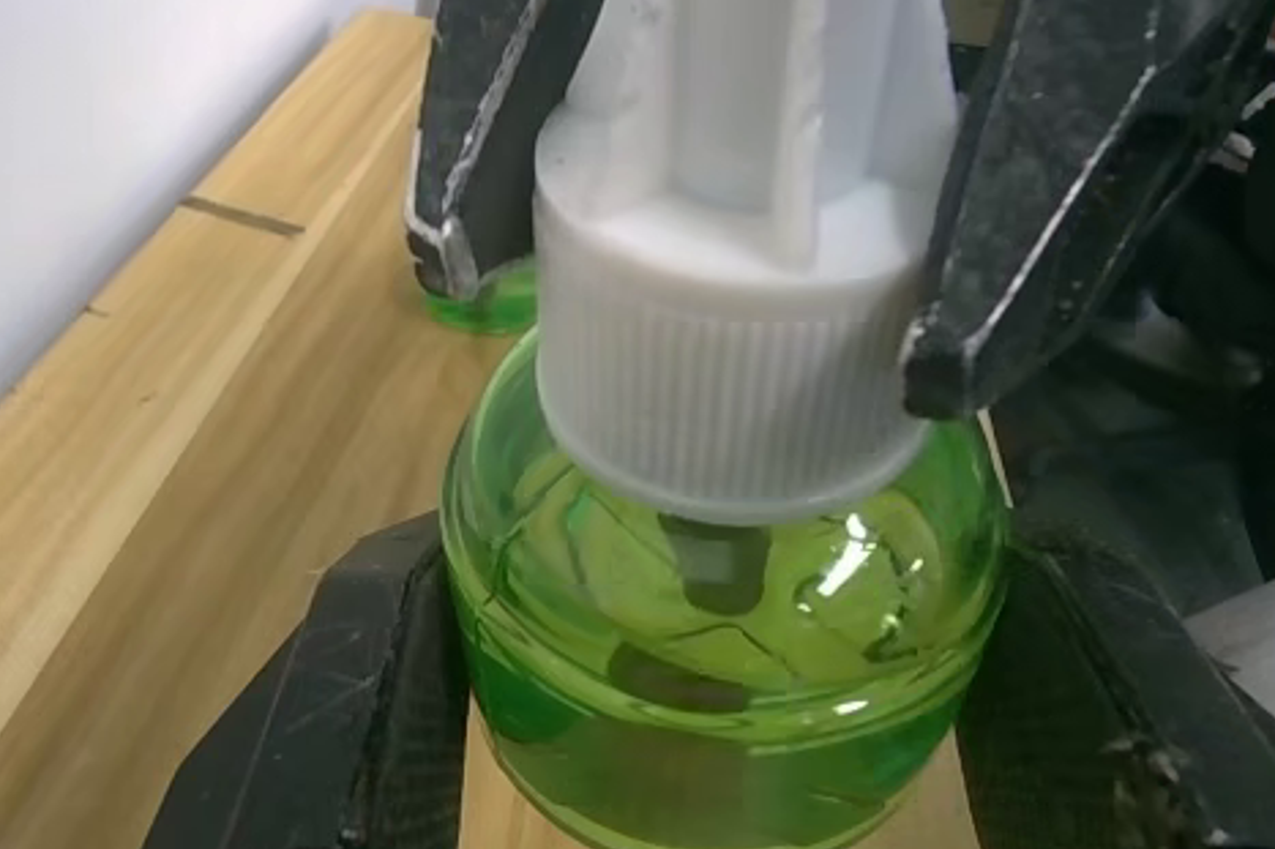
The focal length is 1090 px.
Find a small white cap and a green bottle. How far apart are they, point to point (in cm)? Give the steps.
Small white cap: pixel (749, 146), depth ≈ 5.5 cm
Green bottle: pixel (724, 563), depth ≈ 6.7 cm
Difference in the image plane ≈ 2.2 cm
Depth difference = 6.7 − 5.5 = 1.2 cm
Straight-line distance = √(difference in the image plane² + depth difference²) = √(2.2² + 1.2²) = 2.5 cm
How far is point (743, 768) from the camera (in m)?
0.074
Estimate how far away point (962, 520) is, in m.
0.073
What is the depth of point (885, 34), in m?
0.053
